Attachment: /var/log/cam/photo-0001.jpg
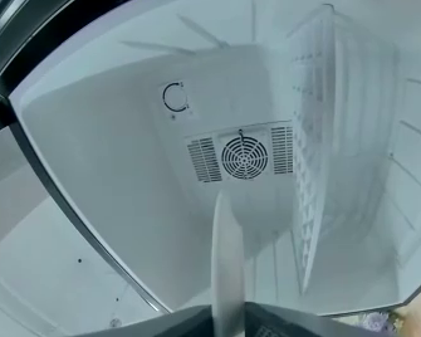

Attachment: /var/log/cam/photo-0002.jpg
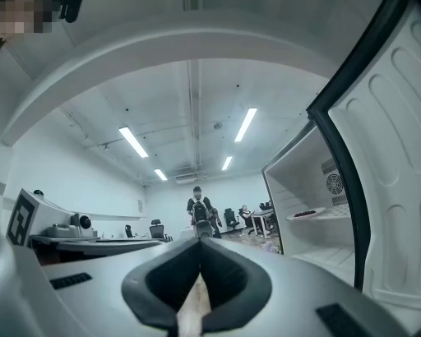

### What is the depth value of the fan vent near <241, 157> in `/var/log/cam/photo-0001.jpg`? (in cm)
32.7

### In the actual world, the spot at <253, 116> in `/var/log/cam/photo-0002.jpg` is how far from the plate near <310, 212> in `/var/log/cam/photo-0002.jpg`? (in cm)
265.9

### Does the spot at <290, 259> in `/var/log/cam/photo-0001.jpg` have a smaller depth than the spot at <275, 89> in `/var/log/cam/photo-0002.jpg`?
Yes.

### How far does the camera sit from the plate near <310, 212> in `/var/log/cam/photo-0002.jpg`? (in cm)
37.0

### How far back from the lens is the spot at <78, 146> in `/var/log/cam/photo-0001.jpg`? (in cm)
18.0

